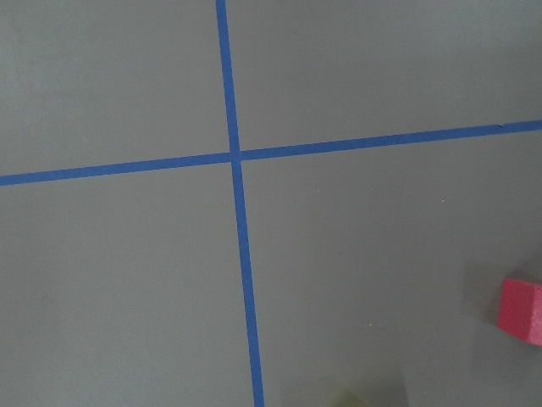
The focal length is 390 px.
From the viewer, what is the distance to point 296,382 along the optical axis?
39.1cm

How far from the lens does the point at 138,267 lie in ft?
1.304

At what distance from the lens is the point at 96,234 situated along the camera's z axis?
399mm

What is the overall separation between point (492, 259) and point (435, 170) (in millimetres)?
105

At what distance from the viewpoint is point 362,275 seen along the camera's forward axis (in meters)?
0.391

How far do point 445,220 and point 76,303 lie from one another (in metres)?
0.380

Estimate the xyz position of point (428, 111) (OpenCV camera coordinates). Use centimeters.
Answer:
(15.7, -9.3, 39.2)

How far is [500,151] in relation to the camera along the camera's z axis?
38.9 cm

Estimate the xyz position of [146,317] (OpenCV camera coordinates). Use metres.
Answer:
(-0.125, 0.113, 0.396)

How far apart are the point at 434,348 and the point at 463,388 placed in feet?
0.162

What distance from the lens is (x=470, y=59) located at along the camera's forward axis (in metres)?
0.392

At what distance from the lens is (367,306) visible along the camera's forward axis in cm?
39.0

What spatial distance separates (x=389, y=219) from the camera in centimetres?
39.1

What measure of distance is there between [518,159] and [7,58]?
53.0cm

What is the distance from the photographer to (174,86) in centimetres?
39.9

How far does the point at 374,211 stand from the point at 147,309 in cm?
24.8

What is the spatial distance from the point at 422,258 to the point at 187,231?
23.5 centimetres

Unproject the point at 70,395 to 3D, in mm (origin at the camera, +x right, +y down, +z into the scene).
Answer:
(-203, 193, 397)
